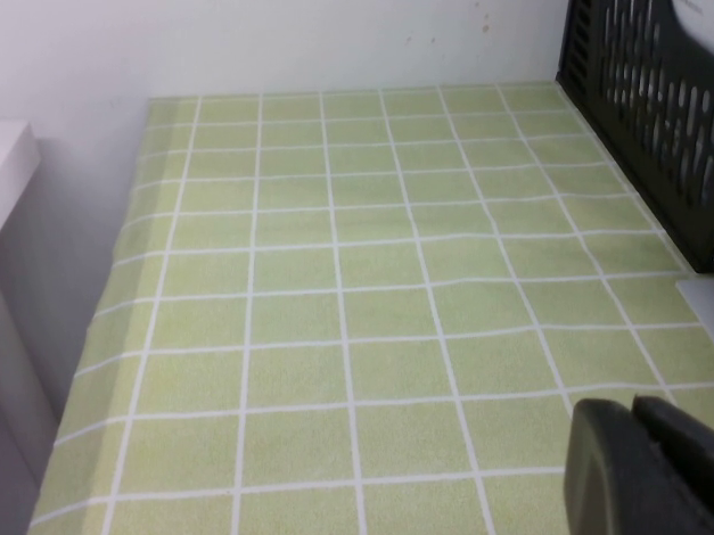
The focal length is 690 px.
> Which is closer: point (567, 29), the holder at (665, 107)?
holder at (665, 107)
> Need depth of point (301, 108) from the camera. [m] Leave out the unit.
0.54
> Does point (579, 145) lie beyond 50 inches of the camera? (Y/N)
N
